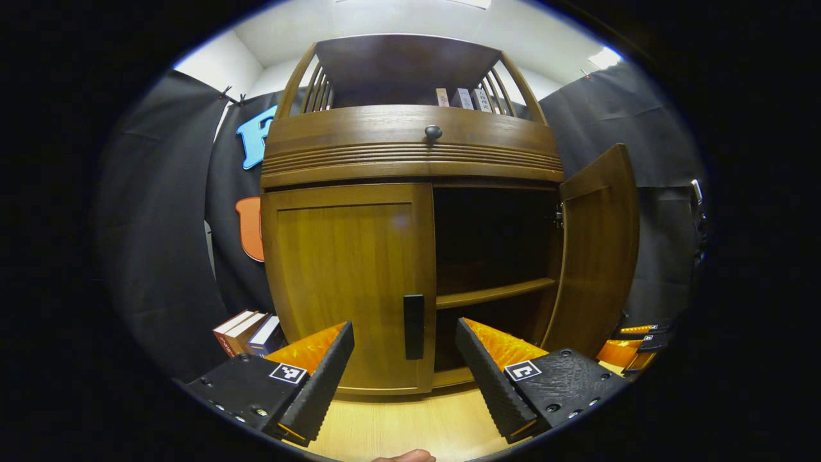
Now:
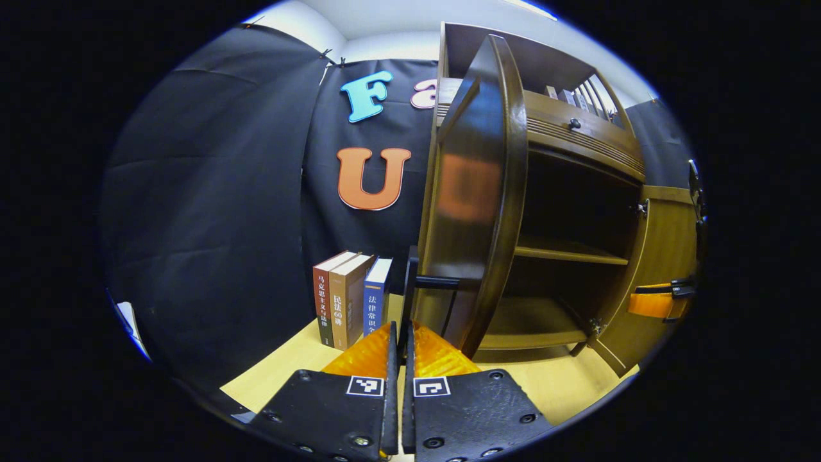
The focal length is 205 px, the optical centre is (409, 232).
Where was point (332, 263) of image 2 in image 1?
[228, 325]
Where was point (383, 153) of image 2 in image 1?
hidden
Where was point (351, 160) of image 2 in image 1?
[247, 212]
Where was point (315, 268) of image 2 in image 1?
[215, 331]
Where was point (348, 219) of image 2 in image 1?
[257, 272]
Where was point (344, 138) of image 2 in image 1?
[240, 188]
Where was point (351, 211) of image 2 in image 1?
[257, 264]
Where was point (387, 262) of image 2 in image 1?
[276, 320]
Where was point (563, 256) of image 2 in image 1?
[444, 304]
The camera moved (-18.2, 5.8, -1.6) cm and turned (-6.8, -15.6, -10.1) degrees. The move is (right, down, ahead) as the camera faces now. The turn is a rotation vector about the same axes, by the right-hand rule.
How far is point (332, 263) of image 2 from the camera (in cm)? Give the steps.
In image 1: (228, 325)
Lens distortion: too large to triangulate
Depth by eye: about 41.2 cm
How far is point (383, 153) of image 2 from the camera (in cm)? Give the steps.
In image 1: hidden, so can't triangulate
Depth by eye: about 74.7 cm
